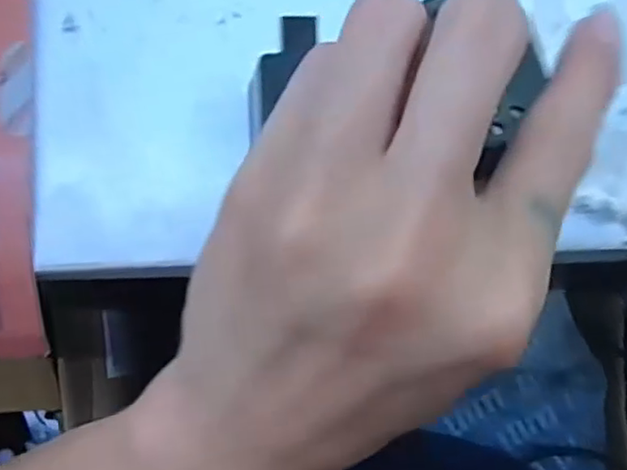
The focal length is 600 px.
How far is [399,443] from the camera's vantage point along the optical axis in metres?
0.413

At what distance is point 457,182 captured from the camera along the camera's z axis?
11.3 cm

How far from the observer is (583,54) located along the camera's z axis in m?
0.148

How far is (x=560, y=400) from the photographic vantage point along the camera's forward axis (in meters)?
0.425

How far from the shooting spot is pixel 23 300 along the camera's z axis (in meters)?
0.267

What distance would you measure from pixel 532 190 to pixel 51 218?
0.210 m

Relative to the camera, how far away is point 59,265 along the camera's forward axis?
0.266m

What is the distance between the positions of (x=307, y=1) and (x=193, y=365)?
0.579 feet

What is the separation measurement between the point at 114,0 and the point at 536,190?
0.694ft

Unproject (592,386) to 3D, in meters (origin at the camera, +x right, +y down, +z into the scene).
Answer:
(0.210, 0.115, 0.454)

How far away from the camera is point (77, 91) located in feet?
0.858

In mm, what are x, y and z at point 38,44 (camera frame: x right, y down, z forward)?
(-119, -82, 261)

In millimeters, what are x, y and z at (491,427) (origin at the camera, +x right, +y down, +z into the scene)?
(128, 140, 428)

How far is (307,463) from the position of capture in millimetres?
142

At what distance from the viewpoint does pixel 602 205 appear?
247 millimetres

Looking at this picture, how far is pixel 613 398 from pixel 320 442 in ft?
1.553
